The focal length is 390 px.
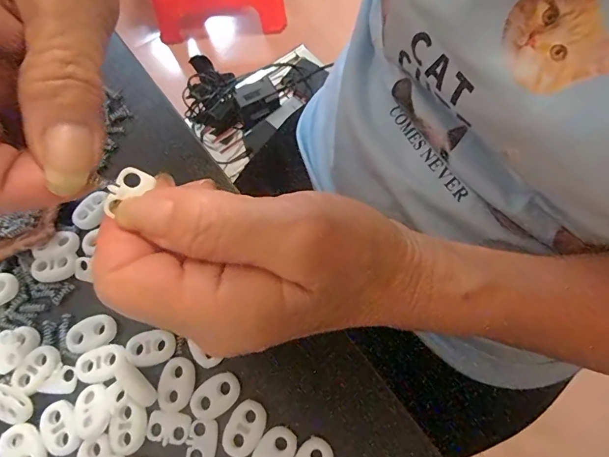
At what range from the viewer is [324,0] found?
1.50 metres

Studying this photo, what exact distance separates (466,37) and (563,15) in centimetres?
3.7

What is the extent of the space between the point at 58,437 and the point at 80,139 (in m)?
0.13

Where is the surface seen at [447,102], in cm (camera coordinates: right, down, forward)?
(7.6, -6.7, 20.7)

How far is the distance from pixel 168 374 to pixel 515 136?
193 millimetres

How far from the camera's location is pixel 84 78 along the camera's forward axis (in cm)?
11.9

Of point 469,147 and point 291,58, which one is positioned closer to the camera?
point 469,147

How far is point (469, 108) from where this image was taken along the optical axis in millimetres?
194

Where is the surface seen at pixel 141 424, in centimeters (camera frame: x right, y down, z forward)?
(-7.0, 8.4, 16.8)

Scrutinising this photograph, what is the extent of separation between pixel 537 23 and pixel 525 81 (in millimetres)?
22

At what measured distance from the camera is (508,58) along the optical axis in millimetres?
167

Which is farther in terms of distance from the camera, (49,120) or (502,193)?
(502,193)

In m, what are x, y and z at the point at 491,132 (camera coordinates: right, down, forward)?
(0.092, -0.047, 0.192)

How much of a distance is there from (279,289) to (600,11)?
0.514ft

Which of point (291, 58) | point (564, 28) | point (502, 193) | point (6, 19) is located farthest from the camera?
point (291, 58)

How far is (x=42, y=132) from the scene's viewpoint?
0.12m

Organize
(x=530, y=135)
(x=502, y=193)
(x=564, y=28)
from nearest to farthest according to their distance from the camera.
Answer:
(x=564, y=28)
(x=530, y=135)
(x=502, y=193)

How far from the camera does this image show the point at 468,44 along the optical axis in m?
0.18

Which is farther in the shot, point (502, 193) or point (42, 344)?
point (502, 193)

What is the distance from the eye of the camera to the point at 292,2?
1462 millimetres

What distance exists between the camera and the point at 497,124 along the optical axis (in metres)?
0.19

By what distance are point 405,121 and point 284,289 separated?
0.18 metres

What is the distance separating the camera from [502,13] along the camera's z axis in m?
0.16
